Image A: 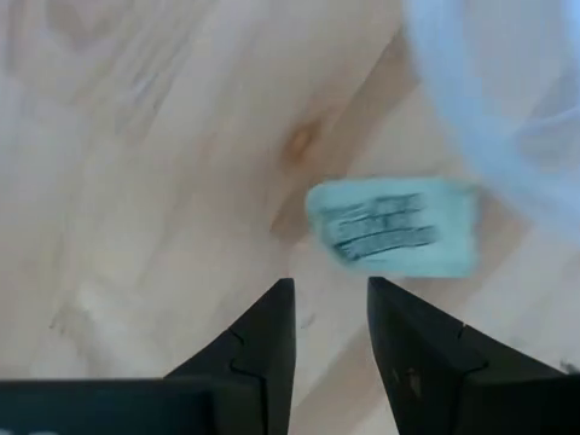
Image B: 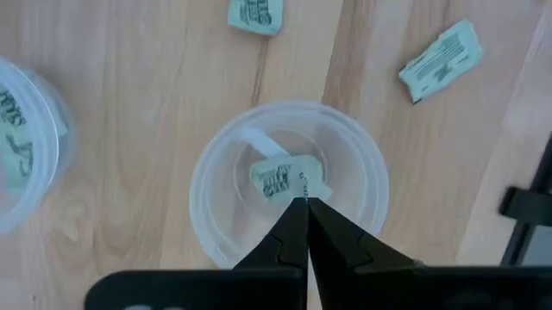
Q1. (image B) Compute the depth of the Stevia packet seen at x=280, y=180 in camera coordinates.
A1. That's 18.9 centimetres.

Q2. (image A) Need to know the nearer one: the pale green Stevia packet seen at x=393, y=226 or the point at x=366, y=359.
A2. The closer one is the pale green Stevia packet seen at x=393, y=226.

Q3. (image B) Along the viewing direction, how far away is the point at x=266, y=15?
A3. It's 16.7 centimetres away.

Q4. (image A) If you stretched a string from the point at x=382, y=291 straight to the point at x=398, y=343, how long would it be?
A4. Roughly 1.5 centimetres in a straight line.

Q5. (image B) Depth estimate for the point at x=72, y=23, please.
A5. Roughly 16.1 centimetres.

